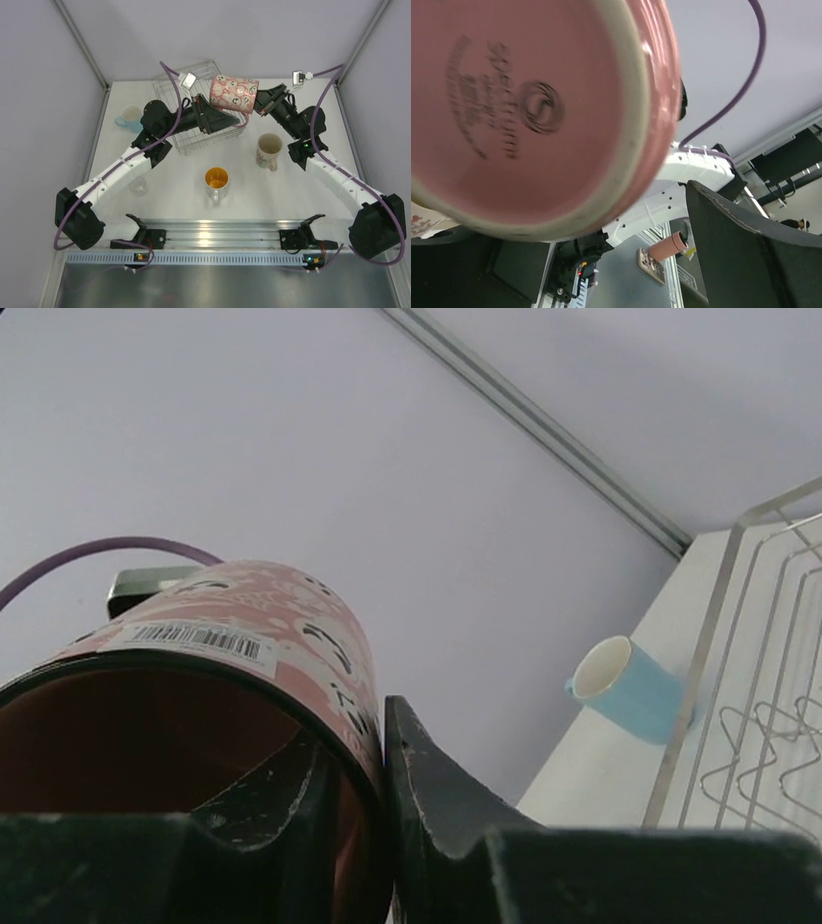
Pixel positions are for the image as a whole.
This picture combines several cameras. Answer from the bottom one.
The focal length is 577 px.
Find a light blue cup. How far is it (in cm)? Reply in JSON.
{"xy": [628, 689], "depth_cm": 58.8}
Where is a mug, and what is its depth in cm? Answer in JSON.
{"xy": [276, 630], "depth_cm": 12.0}
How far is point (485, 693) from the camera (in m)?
0.854
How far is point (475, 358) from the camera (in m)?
0.798
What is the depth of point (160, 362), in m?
0.750
